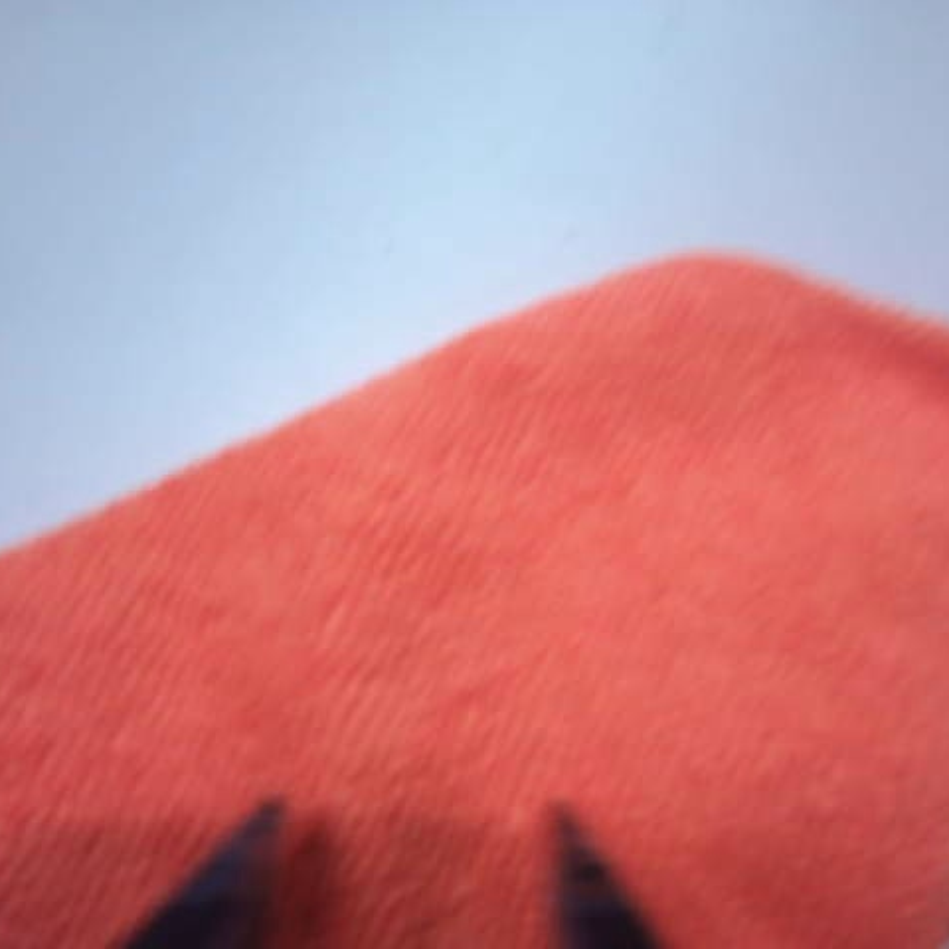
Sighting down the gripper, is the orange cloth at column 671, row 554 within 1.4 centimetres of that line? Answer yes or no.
no
